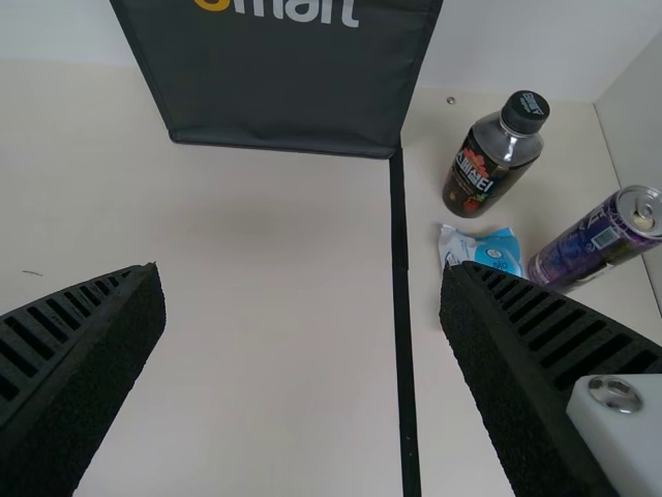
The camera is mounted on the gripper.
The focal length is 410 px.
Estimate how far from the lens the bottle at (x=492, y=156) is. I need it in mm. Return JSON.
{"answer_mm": 407}

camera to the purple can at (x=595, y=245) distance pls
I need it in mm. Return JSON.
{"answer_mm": 382}

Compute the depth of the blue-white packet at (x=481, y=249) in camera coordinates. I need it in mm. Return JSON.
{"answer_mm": 432}

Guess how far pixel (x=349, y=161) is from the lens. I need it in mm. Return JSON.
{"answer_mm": 530}

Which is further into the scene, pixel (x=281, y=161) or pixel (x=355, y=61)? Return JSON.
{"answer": "pixel (x=281, y=161)"}

